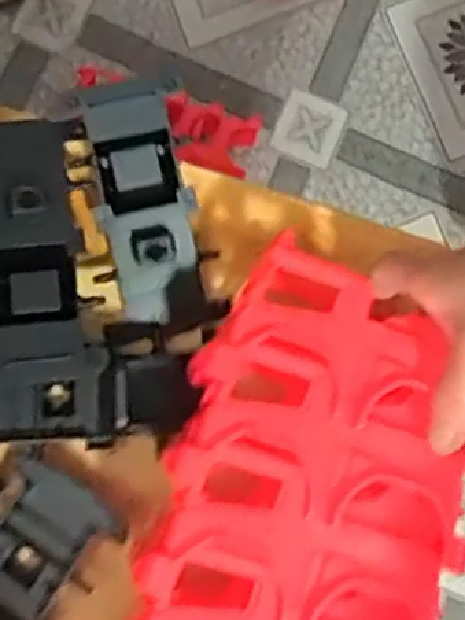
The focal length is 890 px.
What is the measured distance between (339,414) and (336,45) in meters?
0.792

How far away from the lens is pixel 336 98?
1125 mm

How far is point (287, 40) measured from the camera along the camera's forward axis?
112.5 cm

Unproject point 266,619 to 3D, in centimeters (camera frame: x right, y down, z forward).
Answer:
(1.6, 14.4, 43.7)

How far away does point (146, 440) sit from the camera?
20.22 inches

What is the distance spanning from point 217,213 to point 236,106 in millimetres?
593

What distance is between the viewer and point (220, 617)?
0.435m

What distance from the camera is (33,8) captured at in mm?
1085

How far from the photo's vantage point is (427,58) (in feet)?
3.768

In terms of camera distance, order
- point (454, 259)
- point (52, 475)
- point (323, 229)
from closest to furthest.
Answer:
point (454, 259) → point (52, 475) → point (323, 229)

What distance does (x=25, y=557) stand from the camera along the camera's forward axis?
506mm

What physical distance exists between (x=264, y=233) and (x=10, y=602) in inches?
9.87

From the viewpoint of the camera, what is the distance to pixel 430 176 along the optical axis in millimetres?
1117

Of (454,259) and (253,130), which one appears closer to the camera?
(454,259)

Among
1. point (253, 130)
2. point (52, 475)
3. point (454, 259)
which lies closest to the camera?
point (454, 259)

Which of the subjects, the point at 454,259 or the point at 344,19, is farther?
the point at 344,19

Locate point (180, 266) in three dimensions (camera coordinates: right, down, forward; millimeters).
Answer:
(-30, -25, 513)

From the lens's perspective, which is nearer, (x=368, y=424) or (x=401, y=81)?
(x=368, y=424)

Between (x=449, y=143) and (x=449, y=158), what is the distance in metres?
0.022

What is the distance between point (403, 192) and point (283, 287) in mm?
690

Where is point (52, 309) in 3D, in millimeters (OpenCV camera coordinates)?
(-99, -1, 491)

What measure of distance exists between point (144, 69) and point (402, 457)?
0.754 meters

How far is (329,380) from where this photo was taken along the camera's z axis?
0.455m
